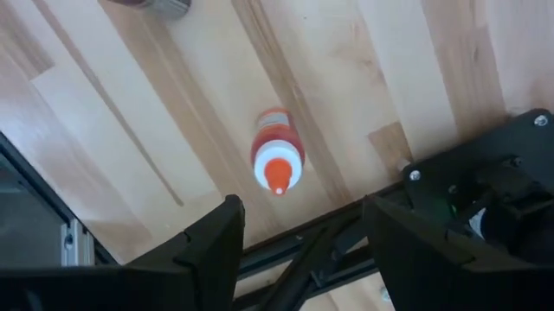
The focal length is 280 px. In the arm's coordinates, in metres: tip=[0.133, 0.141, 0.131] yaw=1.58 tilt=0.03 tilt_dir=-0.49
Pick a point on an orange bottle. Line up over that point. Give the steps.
Orange bottle: at (278, 155)
Going straight down, the gripper lands at: (298, 152)
Gap right in the picture ≈ -0.011 m
Gap up in the picture ≈ 0.000 m
Picture right, in the arm's axes = (cos(yaw), sin(yaw)) = (cos(1.58), sin(1.58)) = (-0.009, 1.000)
Picture up, in the arm's axes = (-sin(yaw), cos(yaw)) = (-1.000, -0.009)
Move = gap right × picture right + gap up × picture up = -0.011 × (-0.009, 1.000) + 0.000 × (-1.000, -0.009) = (0.000, -0.011) m
Target = tip + move = (0.133, 0.141) + (0.000, -0.011) = (0.133, 0.130) m
Length of the move = √(0.000² + (-0.011)²) = 0.011 m
Lined up to begin with (within 0.02 m)? 0.011 < 0.02, so yes
